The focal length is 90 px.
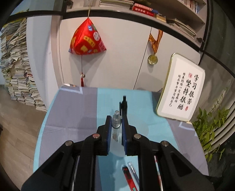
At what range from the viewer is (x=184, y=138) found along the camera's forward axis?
0.798 feet

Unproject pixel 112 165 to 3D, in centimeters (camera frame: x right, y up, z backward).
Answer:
(-1.2, -16.7, -16.9)

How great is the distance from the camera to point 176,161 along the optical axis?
45 millimetres

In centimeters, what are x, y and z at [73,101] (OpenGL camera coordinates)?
(-16.0, -1.9, -29.5)

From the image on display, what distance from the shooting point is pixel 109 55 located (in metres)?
0.481

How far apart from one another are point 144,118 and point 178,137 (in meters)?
0.155

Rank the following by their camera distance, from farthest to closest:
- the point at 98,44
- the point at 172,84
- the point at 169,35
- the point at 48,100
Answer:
the point at 48,100
the point at 169,35
the point at 98,44
the point at 172,84

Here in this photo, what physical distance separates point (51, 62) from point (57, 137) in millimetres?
439

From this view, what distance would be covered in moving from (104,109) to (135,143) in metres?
0.233

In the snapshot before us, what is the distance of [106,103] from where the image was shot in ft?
1.047

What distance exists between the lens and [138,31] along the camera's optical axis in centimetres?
39.0

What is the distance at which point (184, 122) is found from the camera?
0.299 m

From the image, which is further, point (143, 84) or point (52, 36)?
point (143, 84)

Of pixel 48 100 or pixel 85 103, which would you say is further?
pixel 48 100

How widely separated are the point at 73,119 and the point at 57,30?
0.496m

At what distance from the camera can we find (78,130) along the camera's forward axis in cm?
22.1

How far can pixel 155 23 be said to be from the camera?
0.367 metres

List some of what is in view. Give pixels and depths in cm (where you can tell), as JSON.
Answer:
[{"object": "clear pen", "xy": [116, 126]}, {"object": "medal", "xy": [152, 59], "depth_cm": 49.7}, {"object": "black pen", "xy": [124, 105], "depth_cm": 17.5}, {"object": "frosted cup", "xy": [117, 151]}, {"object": "red ornament", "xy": [86, 39], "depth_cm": 29.7}]
